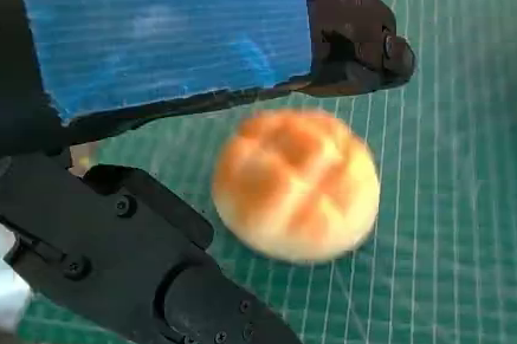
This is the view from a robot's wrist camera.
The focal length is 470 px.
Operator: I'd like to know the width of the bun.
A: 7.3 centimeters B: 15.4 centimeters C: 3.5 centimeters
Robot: A: 7.3 centimeters
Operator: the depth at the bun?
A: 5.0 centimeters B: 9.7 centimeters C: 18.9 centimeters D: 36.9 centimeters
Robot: C: 18.9 centimeters
